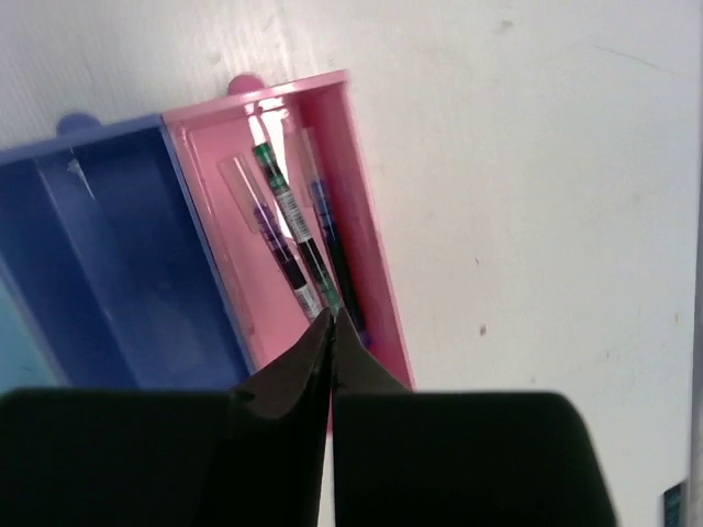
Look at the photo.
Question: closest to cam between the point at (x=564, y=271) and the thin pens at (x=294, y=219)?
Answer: thin pens at (x=294, y=219)

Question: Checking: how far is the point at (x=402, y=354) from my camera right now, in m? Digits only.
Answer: 0.220

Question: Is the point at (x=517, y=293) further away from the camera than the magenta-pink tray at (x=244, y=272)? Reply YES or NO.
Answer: YES

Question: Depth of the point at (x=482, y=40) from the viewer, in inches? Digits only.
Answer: 10.4

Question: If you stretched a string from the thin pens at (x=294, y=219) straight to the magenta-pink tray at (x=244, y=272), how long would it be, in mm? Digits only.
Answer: 44

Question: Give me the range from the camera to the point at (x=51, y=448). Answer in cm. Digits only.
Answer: 3.1

